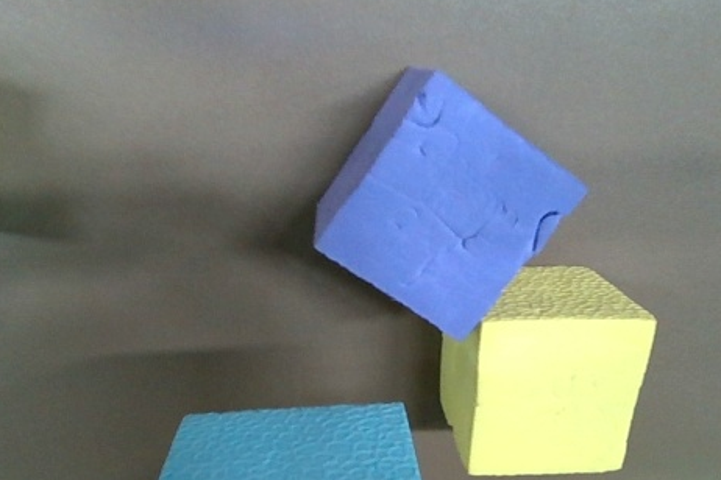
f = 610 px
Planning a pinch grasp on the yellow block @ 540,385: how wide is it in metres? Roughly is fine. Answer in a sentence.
To grasp the yellow block @ 540,385, the gripper must open about 0.08 meters.
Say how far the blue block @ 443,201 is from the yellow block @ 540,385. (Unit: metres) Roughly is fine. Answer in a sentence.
The real-world distance between the blue block @ 443,201 and the yellow block @ 540,385 is approximately 0.07 meters.
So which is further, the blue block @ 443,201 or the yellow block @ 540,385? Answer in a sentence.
Between the blue block @ 443,201 and the yellow block @ 540,385, the greater distance from the camera belongs to the yellow block.
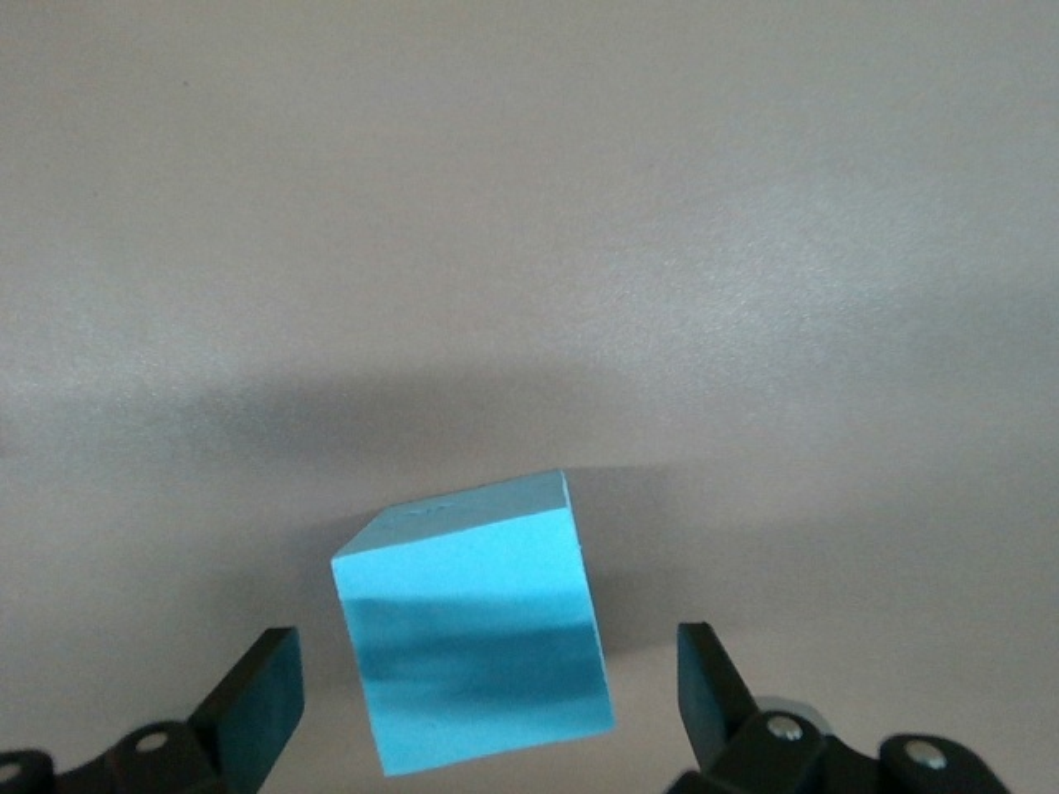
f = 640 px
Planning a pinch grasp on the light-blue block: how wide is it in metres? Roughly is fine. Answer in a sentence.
To grasp the light-blue block, the gripper must open about 0.06 meters.
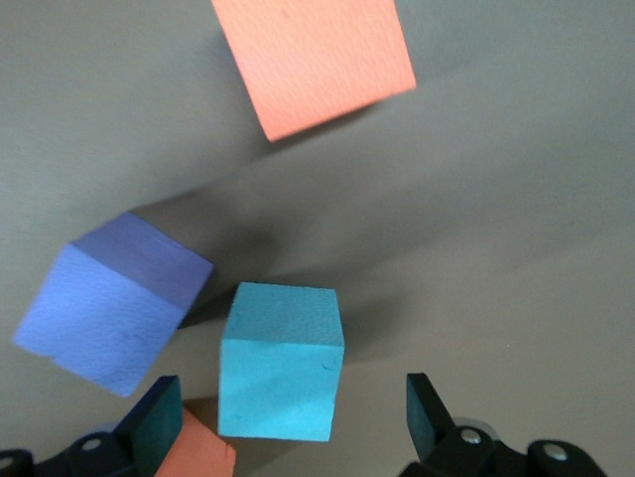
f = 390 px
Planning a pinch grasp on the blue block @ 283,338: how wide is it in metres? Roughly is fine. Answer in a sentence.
To grasp the blue block @ 283,338, the gripper must open about 0.06 meters.
